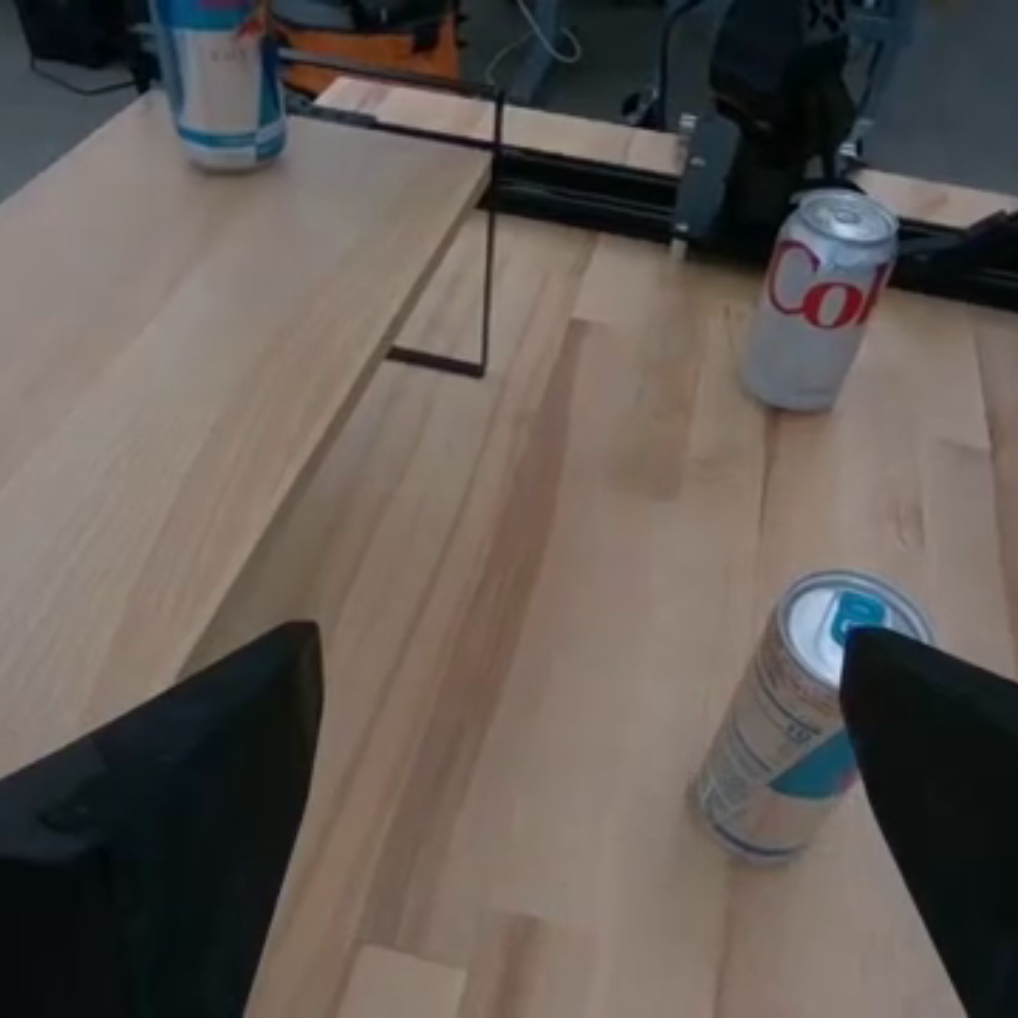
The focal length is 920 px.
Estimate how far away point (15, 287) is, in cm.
37.0
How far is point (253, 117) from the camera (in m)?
0.43
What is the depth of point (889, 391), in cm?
59.9
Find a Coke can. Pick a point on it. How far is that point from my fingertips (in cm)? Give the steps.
Where the fingertips would meet: at (608, 678), depth ≈ 11.0 cm
Coke can: at (841, 230), depth ≈ 49.3 cm
Forward = object depth − fingertip depth = 49.3 − 11.0 = 38.3 cm
Right of the fingertips ≈ 16.2 cm
Down from the fingertips ≈ -17.5 cm
Total distance = √(forward² + right² + down²) = √(38.3² + 16.2² + (-17.5)²) = 45.1 cm
